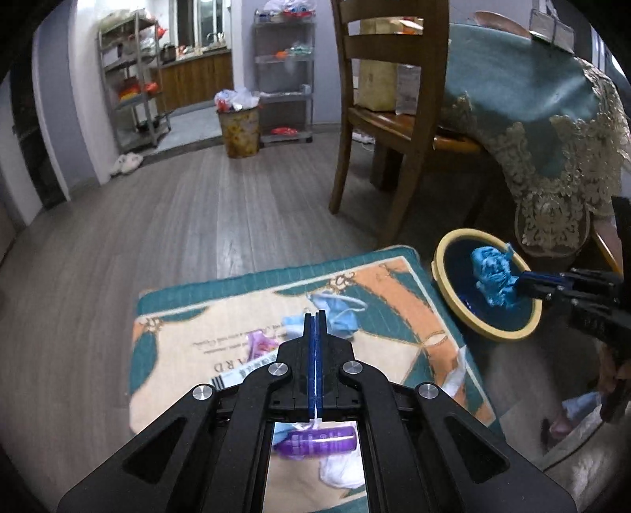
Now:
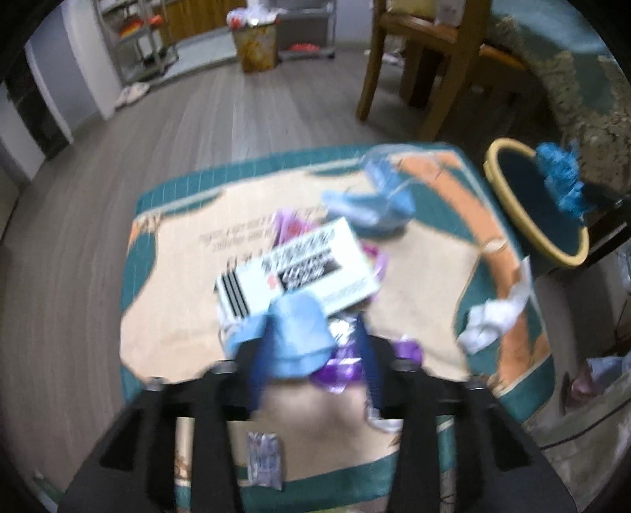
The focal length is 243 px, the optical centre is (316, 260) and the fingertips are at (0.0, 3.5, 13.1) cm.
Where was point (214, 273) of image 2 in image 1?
[205, 373]
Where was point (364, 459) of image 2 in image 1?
[322, 506]
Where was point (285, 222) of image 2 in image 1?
[256, 343]
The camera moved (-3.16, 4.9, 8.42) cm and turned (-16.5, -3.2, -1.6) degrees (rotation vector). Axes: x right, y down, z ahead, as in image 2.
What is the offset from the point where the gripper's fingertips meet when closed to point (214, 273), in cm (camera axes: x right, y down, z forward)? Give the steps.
Same point in image 1: (205, 373)
Lens distortion: too large to triangulate
Depth ≈ 23.8 cm
Right of the camera ≈ -10.7 cm
Down from the camera ≈ 1.3 cm
Offset = (right, down, depth) - fingertips = (-10.7, 1.3, 23.8) - (0.0, 3.5, 13.1) = (-10.7, -2.2, 10.7) cm
Would closing now pinch that exact spot? no
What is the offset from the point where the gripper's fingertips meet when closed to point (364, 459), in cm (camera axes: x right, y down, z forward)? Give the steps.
Same point in image 1: (322, 506)
Lens distortion: too large to triangulate
Depth ≈ 15.8 cm
Right of the camera ≈ 4.2 cm
Down from the camera ≈ 17.5 cm
Offset = (right, down, depth) - fingertips = (4.2, 17.5, 15.8) - (0.0, 3.5, 13.1) = (4.2, 14.0, 2.7) cm
Would closing now pinch that exact spot? no
